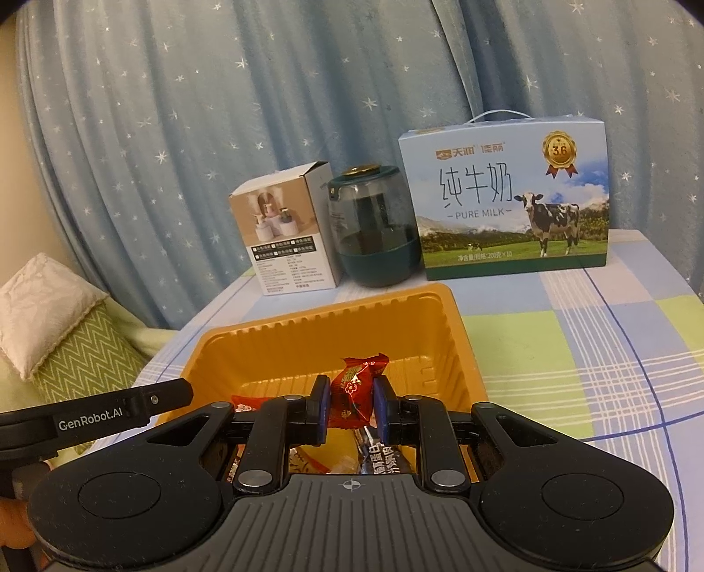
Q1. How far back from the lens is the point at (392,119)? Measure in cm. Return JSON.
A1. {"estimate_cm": 57.8}

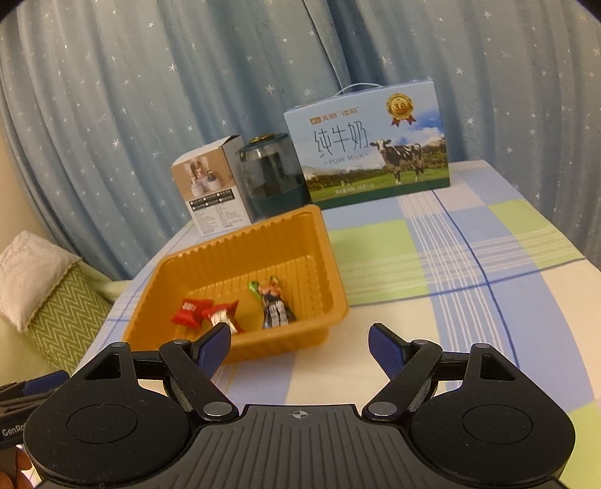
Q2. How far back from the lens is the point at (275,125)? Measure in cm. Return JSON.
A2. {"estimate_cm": 72.8}

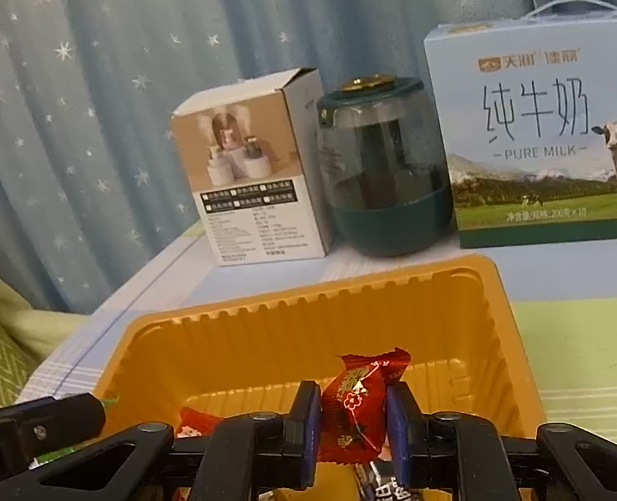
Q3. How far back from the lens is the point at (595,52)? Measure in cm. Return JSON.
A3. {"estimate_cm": 34.3}

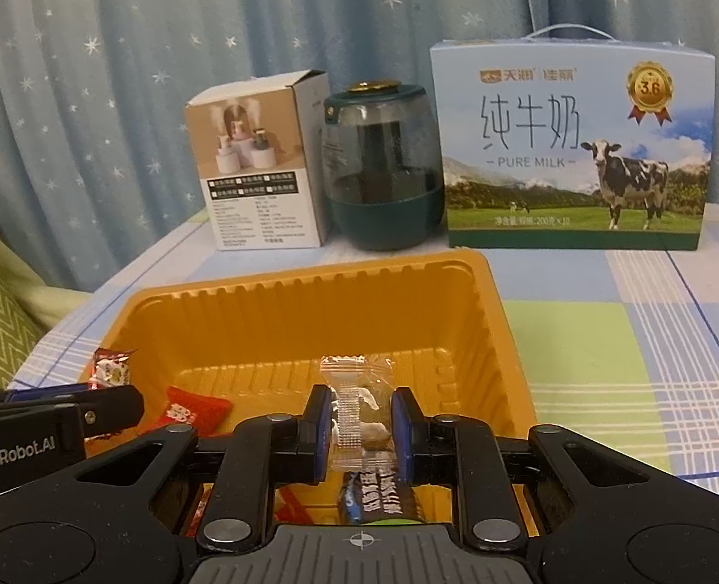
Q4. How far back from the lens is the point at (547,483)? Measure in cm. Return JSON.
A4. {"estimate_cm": 7.4}

